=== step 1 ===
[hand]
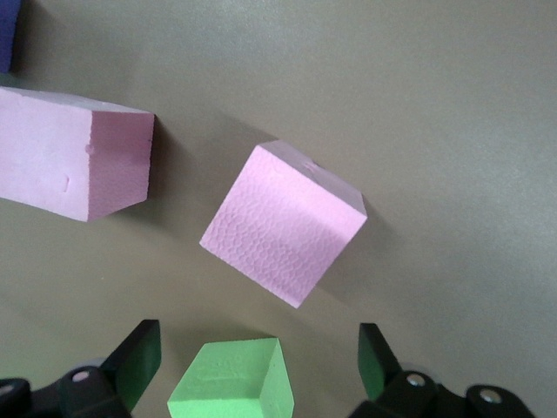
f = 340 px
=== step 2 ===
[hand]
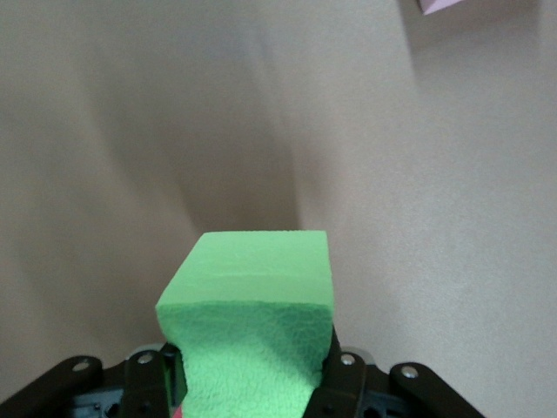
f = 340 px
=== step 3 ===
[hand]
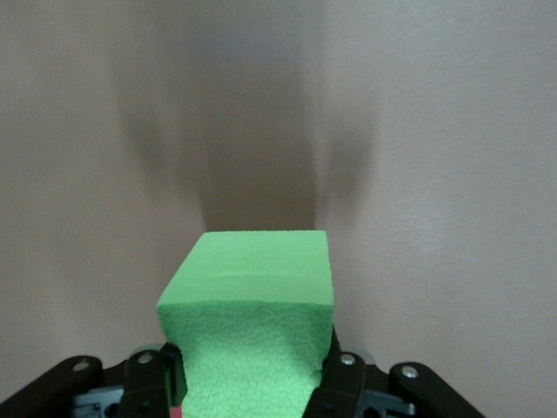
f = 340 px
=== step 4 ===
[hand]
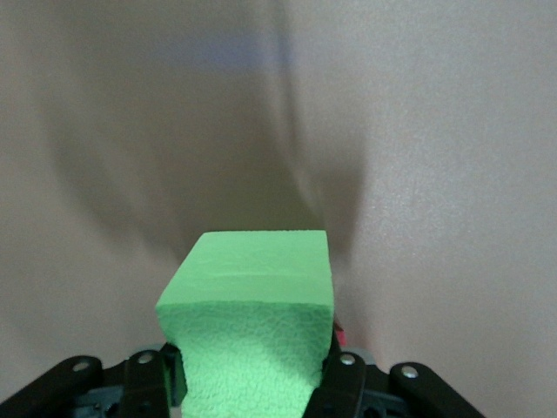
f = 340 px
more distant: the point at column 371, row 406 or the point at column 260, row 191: point at column 260, row 191
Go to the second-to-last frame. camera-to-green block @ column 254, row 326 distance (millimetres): 110
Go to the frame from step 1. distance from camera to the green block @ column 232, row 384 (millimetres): 211
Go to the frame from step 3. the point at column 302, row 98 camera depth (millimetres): 182
